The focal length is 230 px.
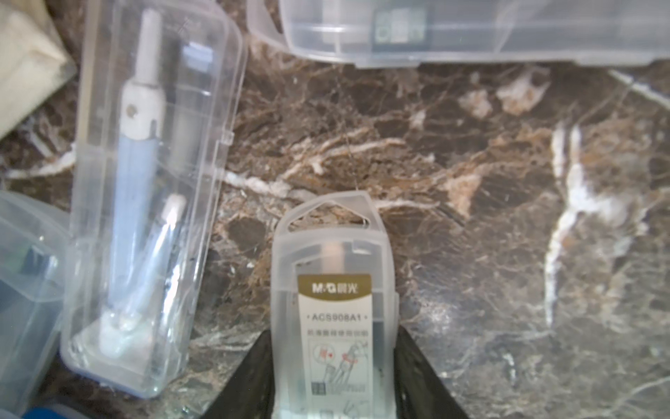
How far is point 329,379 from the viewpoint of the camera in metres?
0.077

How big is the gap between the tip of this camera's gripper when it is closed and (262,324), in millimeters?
33

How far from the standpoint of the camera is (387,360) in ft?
0.258

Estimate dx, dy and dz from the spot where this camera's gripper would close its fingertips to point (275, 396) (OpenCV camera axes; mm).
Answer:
(-21, 11, -13)

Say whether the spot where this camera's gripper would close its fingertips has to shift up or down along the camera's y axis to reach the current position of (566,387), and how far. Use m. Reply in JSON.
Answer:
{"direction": "down", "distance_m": 0.018}

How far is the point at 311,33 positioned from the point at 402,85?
0.034 m

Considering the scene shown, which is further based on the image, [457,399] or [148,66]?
[457,399]

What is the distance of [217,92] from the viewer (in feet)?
0.257

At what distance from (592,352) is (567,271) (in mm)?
35

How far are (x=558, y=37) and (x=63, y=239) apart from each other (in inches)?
7.04

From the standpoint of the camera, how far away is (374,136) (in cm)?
8.5

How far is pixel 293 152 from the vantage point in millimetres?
89

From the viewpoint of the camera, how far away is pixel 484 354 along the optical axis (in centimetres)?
9.6

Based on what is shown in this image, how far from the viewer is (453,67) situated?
0.079 metres

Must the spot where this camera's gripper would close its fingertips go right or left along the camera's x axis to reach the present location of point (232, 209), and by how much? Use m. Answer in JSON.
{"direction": "left", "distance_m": 0.041}

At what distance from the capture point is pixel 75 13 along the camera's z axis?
3.40 inches

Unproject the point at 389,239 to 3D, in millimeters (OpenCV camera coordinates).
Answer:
(22, 11, 91)

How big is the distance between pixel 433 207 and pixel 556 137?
4.5 centimetres

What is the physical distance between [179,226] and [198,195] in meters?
0.014

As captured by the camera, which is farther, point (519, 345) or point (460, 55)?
point (519, 345)

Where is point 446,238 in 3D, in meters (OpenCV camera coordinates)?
(0.043, 0.011, 0.089)

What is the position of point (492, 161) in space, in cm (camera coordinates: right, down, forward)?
(5.7, -1.5, 8.3)

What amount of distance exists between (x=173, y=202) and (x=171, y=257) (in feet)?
0.067

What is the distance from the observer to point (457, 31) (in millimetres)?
67

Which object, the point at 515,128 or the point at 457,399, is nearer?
the point at 515,128
